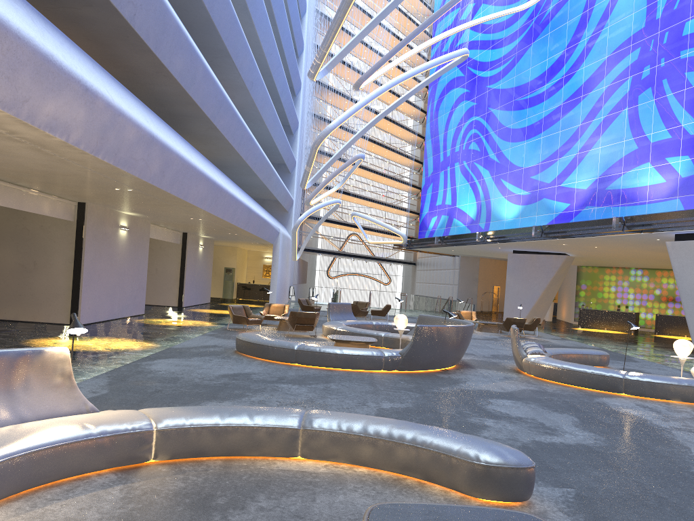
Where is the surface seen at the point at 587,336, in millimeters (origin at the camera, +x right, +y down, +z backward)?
(10873, 2484, -27107)

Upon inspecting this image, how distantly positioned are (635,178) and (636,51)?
201 inches

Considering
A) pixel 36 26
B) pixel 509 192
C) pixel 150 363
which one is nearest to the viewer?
pixel 36 26

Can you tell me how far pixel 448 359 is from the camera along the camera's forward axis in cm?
1265

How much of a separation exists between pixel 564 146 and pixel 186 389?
2373cm

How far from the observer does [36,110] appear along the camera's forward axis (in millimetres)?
7507

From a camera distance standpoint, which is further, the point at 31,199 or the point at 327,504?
the point at 31,199

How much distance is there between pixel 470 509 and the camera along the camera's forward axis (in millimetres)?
3798

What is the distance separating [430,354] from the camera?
12191mm

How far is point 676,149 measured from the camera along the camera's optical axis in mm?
21510

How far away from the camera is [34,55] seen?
22.7ft

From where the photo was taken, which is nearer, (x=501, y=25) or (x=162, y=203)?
(x=162, y=203)

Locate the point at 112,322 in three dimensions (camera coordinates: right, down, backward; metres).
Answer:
(-7.16, 1.26, -18.31)

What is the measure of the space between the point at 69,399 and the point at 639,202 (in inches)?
893

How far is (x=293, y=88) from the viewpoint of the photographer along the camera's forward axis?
126 ft

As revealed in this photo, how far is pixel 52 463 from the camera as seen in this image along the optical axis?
15.3 feet

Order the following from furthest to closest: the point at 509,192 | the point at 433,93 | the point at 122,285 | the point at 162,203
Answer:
the point at 433,93 > the point at 509,192 > the point at 122,285 > the point at 162,203

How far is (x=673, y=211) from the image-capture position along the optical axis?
19477 mm

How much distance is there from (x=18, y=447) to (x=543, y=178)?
2793 cm

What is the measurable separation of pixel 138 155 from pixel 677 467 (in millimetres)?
9626

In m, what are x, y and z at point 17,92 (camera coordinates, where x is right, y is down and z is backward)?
(-3.83, -2.19, -7.00)

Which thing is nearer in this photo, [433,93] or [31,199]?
[31,199]

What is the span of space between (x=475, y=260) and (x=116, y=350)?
3788cm
